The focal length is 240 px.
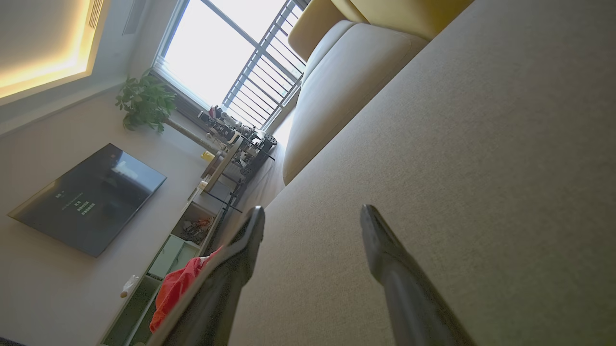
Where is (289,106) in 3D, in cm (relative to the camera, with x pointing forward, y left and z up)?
(404.4, 32.2, 147.1)

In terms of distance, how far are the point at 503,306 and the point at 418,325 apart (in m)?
0.116

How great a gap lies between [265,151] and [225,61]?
1.866 metres

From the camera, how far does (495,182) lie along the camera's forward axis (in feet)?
0.543

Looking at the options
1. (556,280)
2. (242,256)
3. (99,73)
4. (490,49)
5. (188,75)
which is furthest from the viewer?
(188,75)

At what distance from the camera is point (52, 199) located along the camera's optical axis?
2.054 m

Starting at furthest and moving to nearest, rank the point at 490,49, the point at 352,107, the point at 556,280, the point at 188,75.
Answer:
the point at 188,75
the point at 352,107
the point at 490,49
the point at 556,280

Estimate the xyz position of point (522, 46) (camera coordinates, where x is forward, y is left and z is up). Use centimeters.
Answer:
(20.5, -19.4, 13.3)

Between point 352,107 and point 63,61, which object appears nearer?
point 352,107

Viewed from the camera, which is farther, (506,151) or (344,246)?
(344,246)

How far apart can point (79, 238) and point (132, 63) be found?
298.4 cm

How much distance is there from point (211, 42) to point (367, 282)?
456.5 centimetres

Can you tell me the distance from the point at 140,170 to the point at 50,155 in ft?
2.691

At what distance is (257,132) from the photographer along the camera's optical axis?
3393mm

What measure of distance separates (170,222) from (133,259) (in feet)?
1.920

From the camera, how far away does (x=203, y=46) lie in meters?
3.743

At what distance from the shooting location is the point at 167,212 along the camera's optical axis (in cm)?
283.5

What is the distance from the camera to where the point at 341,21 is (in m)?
2.077

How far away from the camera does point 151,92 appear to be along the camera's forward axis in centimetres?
320.1

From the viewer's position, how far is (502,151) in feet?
0.564

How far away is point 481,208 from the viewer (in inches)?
6.51

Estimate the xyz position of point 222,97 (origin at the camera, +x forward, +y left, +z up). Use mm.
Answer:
(4184, 1519, 1682)
